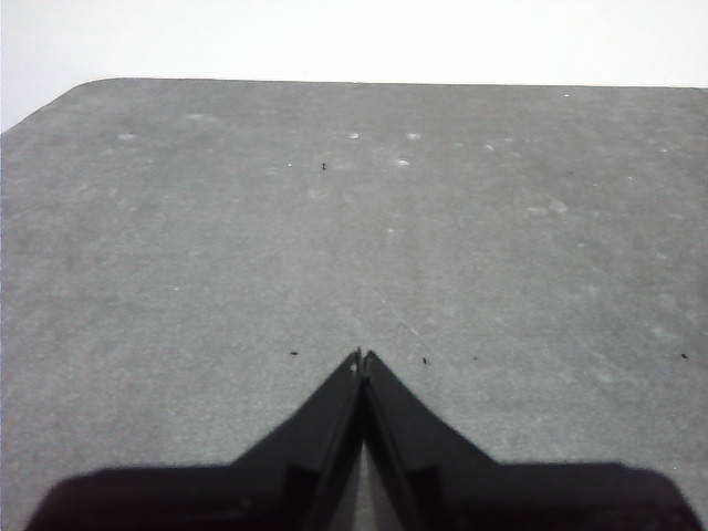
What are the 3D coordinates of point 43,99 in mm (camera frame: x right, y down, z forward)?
(-442, -233, 700)

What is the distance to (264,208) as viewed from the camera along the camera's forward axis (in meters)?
0.411

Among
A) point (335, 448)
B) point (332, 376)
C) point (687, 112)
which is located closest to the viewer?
point (335, 448)

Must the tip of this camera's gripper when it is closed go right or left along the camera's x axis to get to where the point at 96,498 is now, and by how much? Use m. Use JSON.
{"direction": "left", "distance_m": 0.028}

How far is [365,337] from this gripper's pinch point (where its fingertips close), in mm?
159

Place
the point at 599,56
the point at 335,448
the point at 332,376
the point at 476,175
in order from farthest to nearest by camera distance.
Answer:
the point at 599,56
the point at 476,175
the point at 332,376
the point at 335,448

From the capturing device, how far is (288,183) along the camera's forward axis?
44.8 cm

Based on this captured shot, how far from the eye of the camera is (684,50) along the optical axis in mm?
675

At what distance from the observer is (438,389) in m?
0.260

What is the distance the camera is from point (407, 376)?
0.878 ft

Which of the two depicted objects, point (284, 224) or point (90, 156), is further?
point (90, 156)

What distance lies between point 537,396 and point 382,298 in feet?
0.358

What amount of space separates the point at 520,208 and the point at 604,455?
0.231 metres

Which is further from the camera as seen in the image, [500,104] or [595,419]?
[500,104]

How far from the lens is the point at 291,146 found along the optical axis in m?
0.516

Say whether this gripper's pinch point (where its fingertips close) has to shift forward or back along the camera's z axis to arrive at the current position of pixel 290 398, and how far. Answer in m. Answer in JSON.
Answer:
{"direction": "forward", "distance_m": 0.122}

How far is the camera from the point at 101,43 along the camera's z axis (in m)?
0.660

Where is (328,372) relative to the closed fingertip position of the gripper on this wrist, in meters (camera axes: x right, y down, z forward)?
(-0.018, 0.030, 0.136)

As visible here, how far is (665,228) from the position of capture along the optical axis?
0.396 metres

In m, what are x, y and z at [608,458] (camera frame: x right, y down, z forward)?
(0.112, 0.088, 0.230)

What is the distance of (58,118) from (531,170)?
0.517m

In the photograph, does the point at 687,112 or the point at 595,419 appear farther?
the point at 687,112

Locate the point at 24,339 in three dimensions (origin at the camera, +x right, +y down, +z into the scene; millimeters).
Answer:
(-191, 41, 285)

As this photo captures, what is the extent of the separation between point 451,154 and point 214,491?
19.15 inches

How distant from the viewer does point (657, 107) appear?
632 millimetres

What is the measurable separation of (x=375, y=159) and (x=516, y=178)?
0.439 feet

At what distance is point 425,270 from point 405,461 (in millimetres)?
269
